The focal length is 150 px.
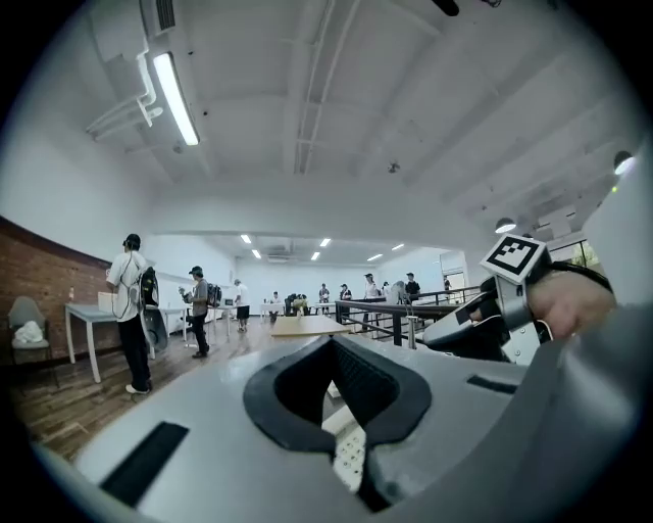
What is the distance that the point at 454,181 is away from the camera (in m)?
2.971

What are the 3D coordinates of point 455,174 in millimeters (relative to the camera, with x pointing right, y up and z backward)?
(3028, 2035, -2739)

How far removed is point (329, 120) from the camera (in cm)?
185.9

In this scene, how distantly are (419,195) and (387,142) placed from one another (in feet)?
6.555

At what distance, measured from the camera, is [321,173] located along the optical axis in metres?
2.926

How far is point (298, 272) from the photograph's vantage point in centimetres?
572.8

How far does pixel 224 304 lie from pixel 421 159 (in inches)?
234.88

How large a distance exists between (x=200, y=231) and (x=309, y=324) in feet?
7.892

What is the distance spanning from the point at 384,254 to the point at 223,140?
17.212 ft

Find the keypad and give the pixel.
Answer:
[350, 454]

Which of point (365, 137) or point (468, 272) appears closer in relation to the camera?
point (365, 137)

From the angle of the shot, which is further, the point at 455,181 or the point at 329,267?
the point at 329,267

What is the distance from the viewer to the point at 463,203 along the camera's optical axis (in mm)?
3789

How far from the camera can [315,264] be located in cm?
586.7

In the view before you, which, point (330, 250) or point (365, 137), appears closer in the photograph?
point (365, 137)

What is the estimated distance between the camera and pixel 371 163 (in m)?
2.643

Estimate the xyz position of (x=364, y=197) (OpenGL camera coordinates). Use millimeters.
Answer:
(785, 1323, -3086)

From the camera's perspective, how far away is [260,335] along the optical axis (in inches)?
149.79
